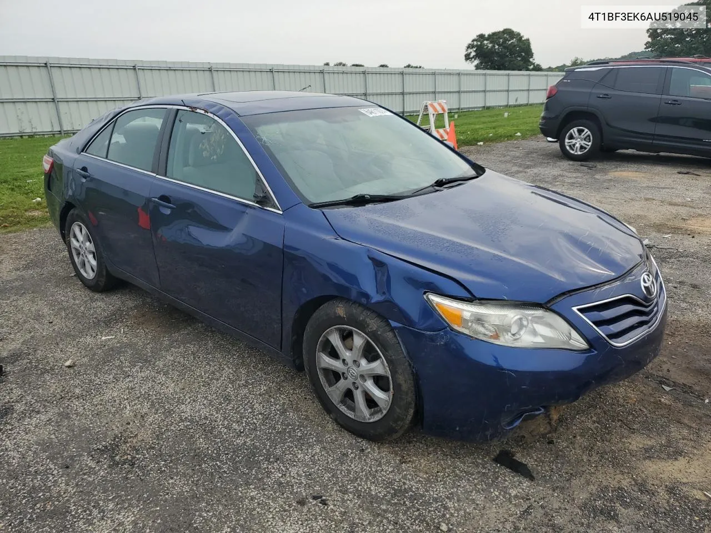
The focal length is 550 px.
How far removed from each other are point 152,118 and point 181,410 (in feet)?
6.95

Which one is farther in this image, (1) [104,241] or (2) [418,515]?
(1) [104,241]

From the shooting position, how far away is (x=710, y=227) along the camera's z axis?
20.0 feet

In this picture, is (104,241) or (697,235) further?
(697,235)

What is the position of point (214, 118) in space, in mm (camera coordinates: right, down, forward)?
(-870, -915, 3395)

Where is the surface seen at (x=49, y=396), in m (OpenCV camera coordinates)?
(-1.78, 0.75, 3.20)

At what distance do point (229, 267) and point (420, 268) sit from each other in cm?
124

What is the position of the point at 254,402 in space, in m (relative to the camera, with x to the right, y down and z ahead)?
(-0.56, 0.76, 3.07)

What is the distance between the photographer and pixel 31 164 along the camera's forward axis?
11.4 metres

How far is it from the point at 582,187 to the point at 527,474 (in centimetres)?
682

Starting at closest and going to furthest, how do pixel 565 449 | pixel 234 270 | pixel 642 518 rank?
pixel 642 518 → pixel 565 449 → pixel 234 270

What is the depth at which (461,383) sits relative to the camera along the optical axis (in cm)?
227

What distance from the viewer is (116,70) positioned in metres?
20.1

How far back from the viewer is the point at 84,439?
9.15ft

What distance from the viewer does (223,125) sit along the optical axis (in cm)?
331

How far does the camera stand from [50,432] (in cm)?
285

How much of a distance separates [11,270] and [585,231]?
205 inches

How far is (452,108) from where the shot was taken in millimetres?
29828

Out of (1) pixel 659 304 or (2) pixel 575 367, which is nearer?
(2) pixel 575 367

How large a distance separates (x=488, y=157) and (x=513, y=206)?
8619mm

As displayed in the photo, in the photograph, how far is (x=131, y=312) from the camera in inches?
170

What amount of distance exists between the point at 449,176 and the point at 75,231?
319cm

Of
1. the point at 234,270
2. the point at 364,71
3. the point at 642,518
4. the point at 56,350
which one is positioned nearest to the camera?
the point at 642,518
